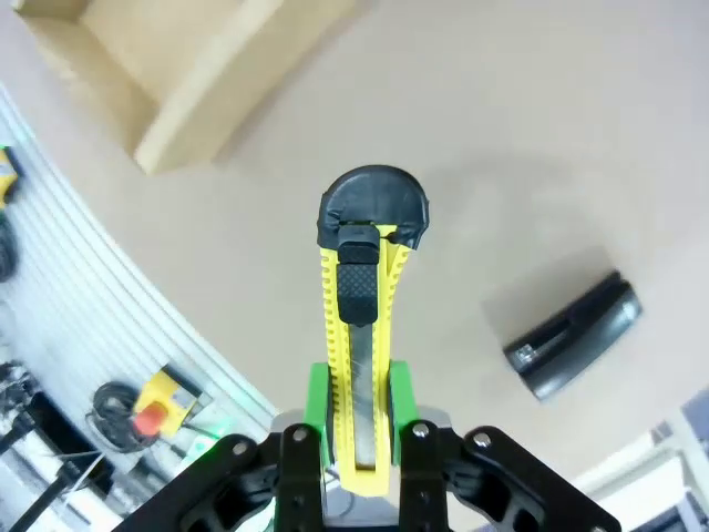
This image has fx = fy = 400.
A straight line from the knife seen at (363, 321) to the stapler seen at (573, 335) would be 8.4 inches long.
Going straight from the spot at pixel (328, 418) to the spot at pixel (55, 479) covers 35.3 inches.
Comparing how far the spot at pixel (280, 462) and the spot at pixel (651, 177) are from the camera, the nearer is the spot at pixel (280, 462).
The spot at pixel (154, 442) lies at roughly 23.6 inches from the camera.
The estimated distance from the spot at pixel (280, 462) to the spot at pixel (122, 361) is 24.3 inches.
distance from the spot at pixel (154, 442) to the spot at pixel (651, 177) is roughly 30.5 inches
